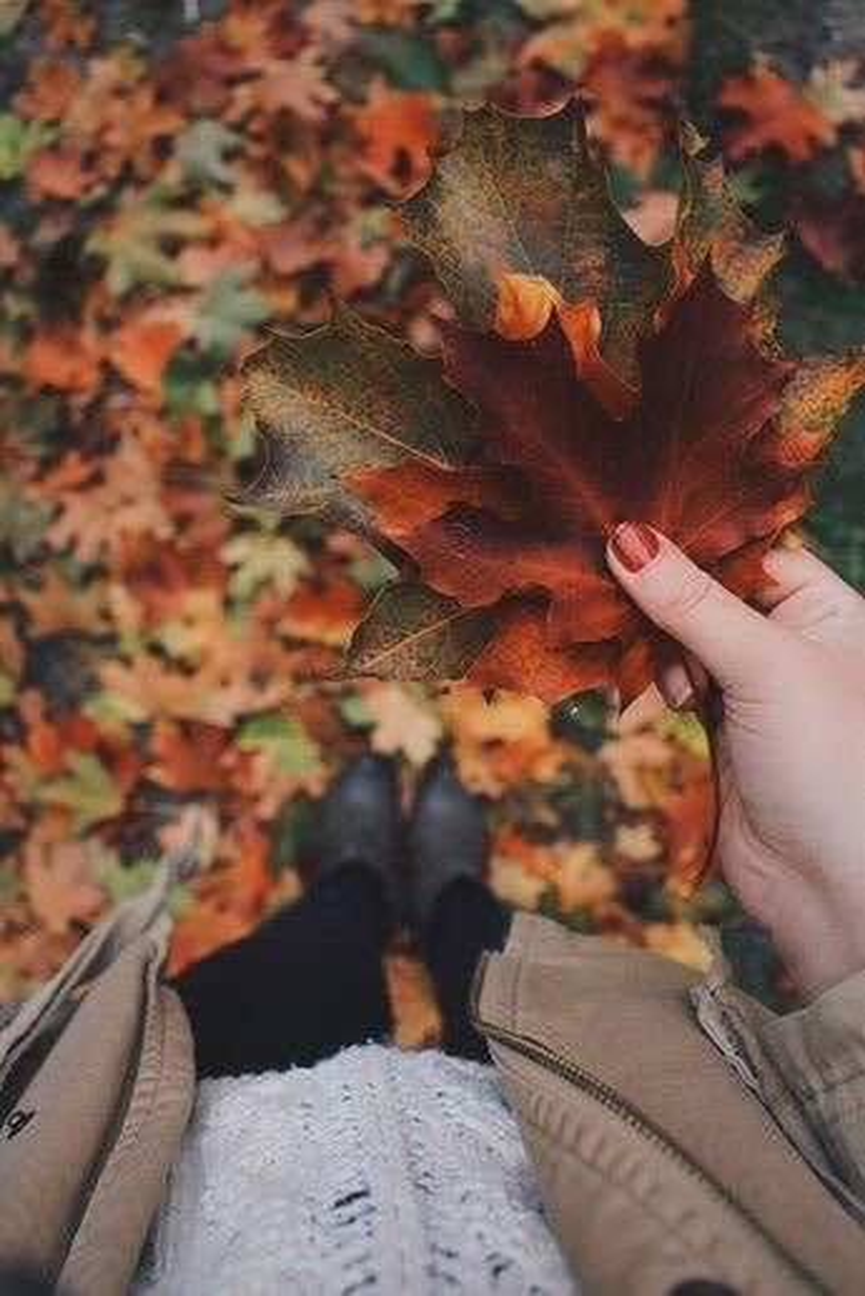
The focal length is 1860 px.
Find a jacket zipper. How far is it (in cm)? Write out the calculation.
Position in the image: (633, 1121)
Edges: (472, 991), (828, 1289)
Size in the image = √((828 - 472)² + (1289 - 991)²) = 464 px
Physical size ≈ 28.0 cm
Depth = focal length × physical size / size in the image = 1860 × 28.0 / 464 = 112.2 cm
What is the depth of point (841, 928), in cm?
125.1
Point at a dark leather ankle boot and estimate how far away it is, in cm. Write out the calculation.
Position in the image: (442, 838)
Edges: (422, 931), (450, 760)
Size in the image = √((450 - 422)² + (931 - 760)²) = 173 px
Physical size ≈ 18.9 cm
Depth = focal length × physical size / size in the image = 1860 × 18.9 / 173 = 203.2 cm
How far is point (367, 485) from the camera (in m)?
1.141
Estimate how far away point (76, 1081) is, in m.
1.193
